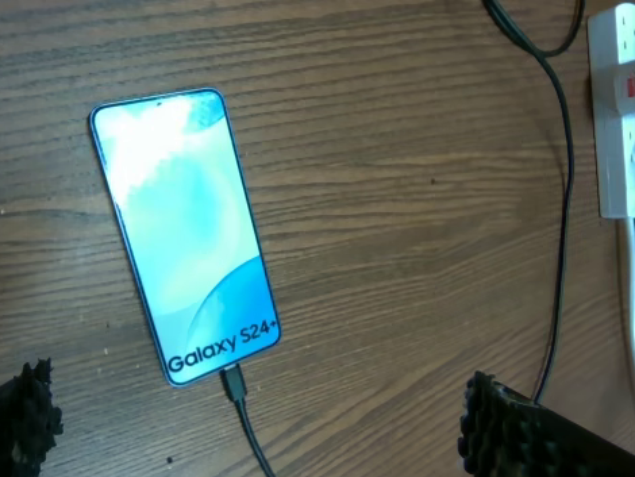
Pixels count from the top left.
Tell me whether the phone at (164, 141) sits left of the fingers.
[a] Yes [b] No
[a] Yes
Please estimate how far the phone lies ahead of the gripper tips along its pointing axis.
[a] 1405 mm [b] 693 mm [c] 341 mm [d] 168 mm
[d] 168 mm
